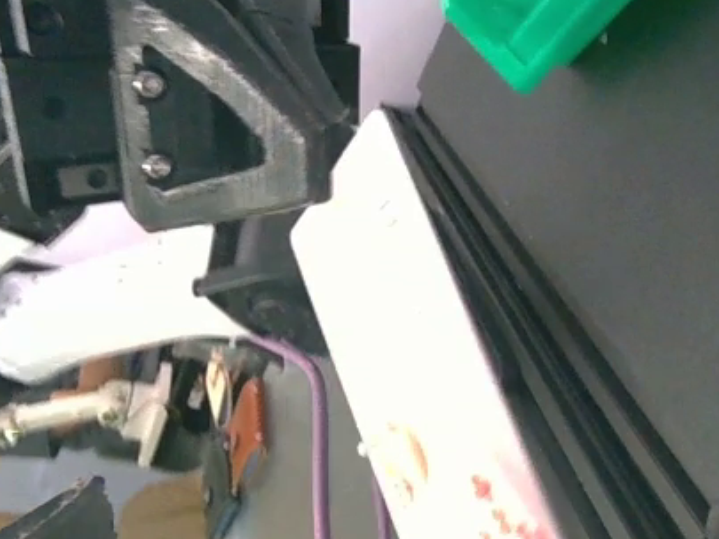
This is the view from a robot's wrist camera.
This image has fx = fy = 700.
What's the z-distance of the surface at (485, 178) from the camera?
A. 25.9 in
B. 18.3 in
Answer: B. 18.3 in
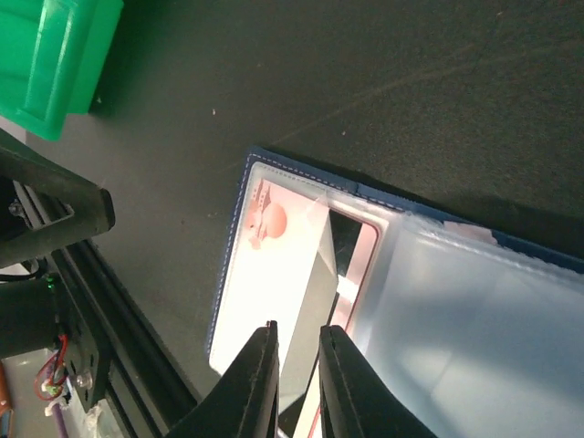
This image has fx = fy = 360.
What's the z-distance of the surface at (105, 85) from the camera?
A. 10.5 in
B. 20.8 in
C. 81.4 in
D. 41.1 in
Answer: A. 10.5 in
